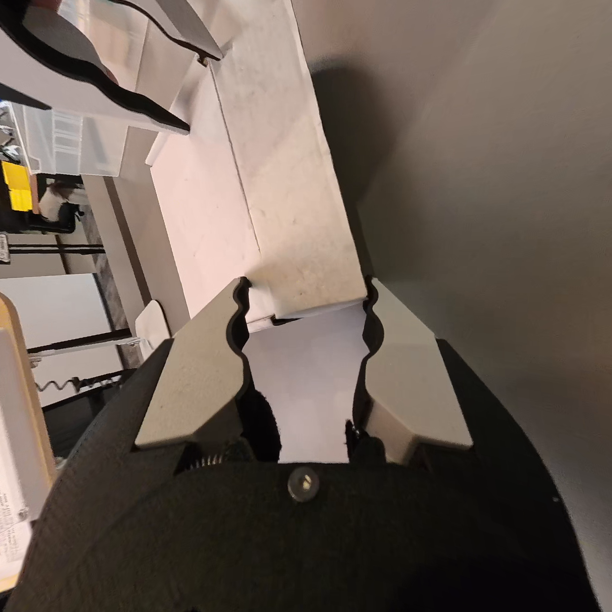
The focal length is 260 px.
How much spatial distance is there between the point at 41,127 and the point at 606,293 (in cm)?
51.8

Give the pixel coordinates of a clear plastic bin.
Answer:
[66, 145]

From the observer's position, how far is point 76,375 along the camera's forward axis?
3.449 metres

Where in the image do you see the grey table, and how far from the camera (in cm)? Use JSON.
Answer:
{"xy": [480, 165], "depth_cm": 11.1}

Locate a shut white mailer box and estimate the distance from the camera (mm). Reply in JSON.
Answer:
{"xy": [285, 172], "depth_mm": 125}

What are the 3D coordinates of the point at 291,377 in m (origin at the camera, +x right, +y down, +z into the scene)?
(-0.013, 0.061, 0.218)

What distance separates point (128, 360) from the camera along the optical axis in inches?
149.16

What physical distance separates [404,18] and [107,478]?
0.664ft

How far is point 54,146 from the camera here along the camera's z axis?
330mm

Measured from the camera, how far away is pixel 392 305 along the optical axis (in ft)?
0.352

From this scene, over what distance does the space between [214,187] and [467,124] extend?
13.3 centimetres

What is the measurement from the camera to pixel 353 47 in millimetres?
137

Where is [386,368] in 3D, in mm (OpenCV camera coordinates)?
(25, 19, 79)

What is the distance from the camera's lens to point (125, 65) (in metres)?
0.296

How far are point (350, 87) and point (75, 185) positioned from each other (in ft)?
10.079

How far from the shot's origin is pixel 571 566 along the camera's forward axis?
0.043m

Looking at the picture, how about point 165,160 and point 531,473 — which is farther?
point 165,160

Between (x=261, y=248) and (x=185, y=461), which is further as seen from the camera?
(x=261, y=248)

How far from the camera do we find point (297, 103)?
120mm

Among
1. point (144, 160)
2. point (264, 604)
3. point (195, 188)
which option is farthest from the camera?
point (144, 160)
